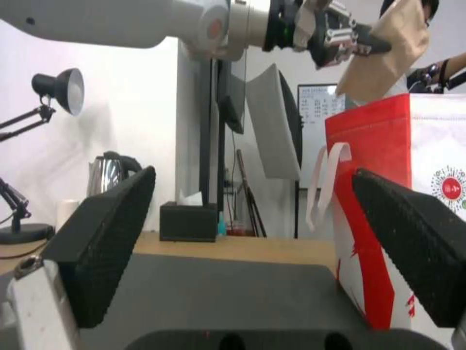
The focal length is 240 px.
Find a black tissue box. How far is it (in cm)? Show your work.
Pixel: (183, 222)
Opposite edges: (160, 221), (216, 222)
Apparent size = √((216 - 160)² + (222 - 221)²) = 56 px
True size ≈ 20.0 cm
Depth = focal length · true size / apparent size = 240 · 20.0 / 56 = 85.7 cm
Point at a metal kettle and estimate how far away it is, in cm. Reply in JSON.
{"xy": [110, 168], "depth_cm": 85.6}
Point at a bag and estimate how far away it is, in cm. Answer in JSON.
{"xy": [407, 137], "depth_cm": 31.7}
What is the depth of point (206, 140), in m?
1.083
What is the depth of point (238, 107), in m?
1.092
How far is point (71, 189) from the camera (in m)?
1.000
